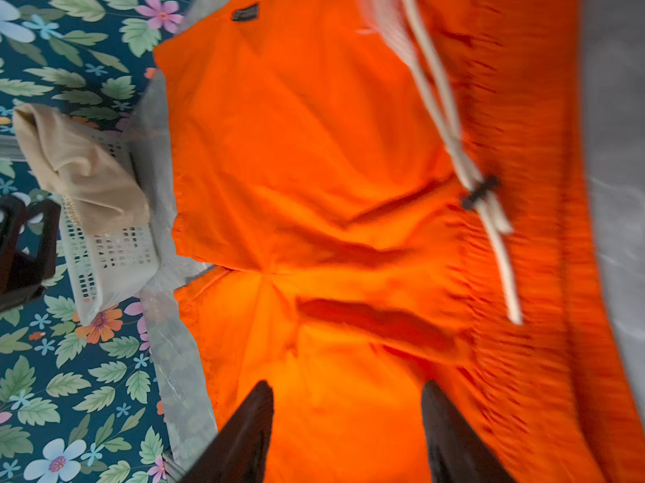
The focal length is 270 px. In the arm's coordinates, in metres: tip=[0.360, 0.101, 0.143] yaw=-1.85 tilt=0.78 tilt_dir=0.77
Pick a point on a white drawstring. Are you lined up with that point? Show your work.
White drawstring: at (392, 31)
Going straight down, the gripper lands at: (456, 300)
Error right in the image: about -0.040 m
Error up in the image: about 0.163 m
Image right, in the arm's axes = (cos(yaw), sin(yaw)) = (cos(-1.85), sin(-1.85)) = (-0.276, -0.961)
Image up, in the arm's axes = (-sin(yaw), cos(yaw)) = (0.961, -0.276)
Move = error right * image right + error up * image up = -0.040 * (-0.276, -0.961) + 0.163 * (0.961, -0.276) = (0.168, -0.007) m
Target = tip + move = (0.360, 0.101) + (0.168, -0.007) = (0.528, 0.094) m
Length of the move = sqrt(0.168^2 + (-0.007)^2) = 0.168 m
Lined up (within 0.02 m)? 0.168 >= 0.02, so no
